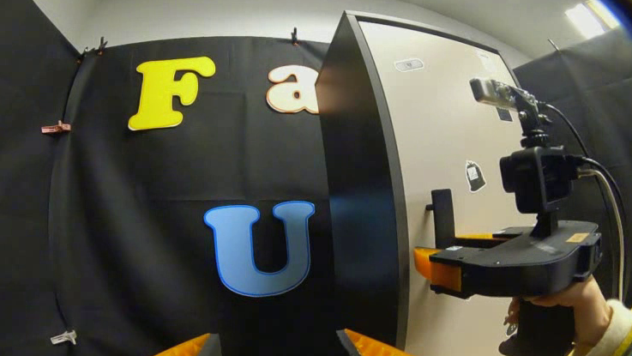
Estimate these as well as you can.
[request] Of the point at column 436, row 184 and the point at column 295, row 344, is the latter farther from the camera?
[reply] yes
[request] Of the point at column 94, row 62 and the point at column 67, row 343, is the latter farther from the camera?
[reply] no
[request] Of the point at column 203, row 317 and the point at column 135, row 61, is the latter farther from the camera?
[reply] yes
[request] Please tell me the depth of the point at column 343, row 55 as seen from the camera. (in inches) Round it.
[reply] 19 inches
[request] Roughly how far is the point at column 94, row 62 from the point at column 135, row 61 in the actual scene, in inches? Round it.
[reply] 7 inches
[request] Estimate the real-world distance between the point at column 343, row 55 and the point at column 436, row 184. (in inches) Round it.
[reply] 12 inches
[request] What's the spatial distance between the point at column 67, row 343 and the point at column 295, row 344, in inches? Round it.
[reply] 30 inches
